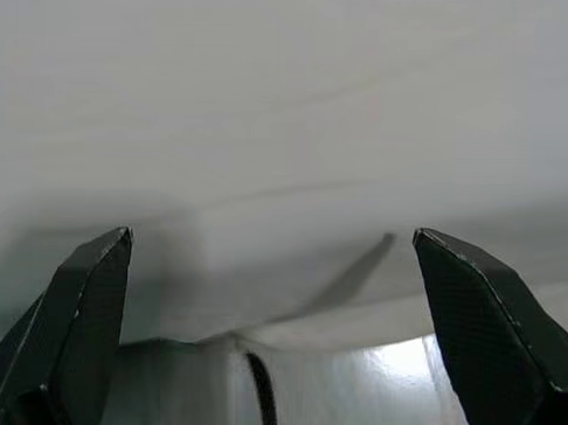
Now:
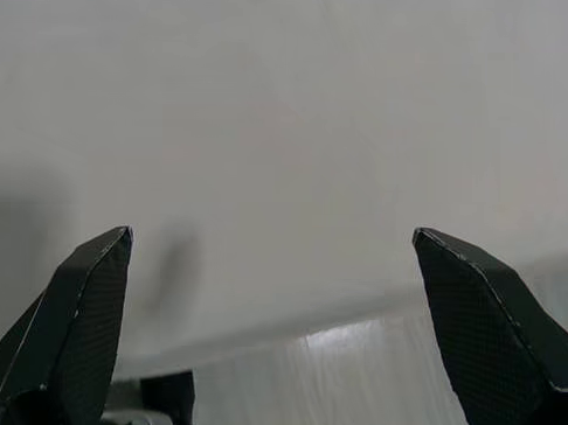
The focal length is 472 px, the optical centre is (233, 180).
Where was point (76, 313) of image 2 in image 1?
on the gripper
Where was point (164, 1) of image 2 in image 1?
out of view
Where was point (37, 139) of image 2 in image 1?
out of view
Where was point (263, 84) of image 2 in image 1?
out of view
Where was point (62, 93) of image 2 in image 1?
out of view
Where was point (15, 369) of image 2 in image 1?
on the gripper
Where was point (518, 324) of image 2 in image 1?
on the gripper
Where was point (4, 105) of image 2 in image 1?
out of view
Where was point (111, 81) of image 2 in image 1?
out of view
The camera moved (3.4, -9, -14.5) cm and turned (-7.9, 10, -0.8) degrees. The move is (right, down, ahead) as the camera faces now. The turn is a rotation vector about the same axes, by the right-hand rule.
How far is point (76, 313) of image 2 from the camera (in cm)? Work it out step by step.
Same point in image 1: it moves with the camera, so can't triangulate
Estimated depth ≈ 7.5 cm
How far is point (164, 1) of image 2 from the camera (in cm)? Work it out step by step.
Same point in image 1: out of view, so can't triangulate
Estimated depth ≈ 29.1 cm
